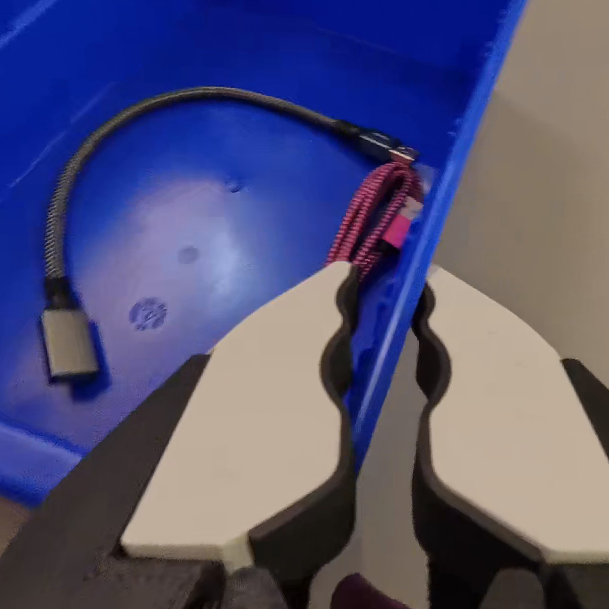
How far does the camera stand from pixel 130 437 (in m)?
0.083

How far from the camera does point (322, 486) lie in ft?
0.235

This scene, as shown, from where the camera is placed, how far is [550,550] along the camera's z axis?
6.0 centimetres

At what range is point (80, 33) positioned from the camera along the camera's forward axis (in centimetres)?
26.5

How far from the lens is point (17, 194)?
0.853 feet

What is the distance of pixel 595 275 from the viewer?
0.228 m

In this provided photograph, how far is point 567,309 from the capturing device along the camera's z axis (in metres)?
0.221

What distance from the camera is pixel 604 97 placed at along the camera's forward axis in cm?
28.3

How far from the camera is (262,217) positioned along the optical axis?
0.813ft

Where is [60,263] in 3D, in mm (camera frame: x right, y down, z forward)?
(-97, -17, 234)
